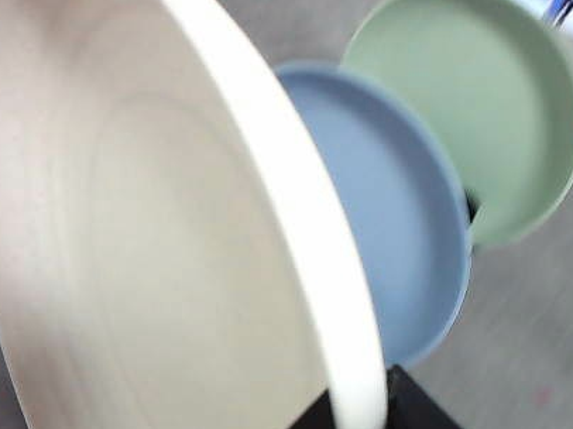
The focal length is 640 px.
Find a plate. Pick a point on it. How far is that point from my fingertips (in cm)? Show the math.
Where the fingertips would meet: pixel (373, 387), depth ≈ 13.3 cm
Plate: pixel (395, 179), depth ≈ 37.2 cm
Forward = object depth - fingertip depth = 37.2 - 13.3 = 23.9 cm
Right of the fingertips ≈ 1.3 cm
Down from the fingertips ≈ -7.2 cm
Distance = √(forward² + right² + down²) = √(23.9² + 1.3² + (-7.2)²) = 25.0 cm
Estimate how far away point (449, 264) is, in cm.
35.3
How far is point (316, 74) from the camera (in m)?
0.378
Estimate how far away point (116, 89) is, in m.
0.166
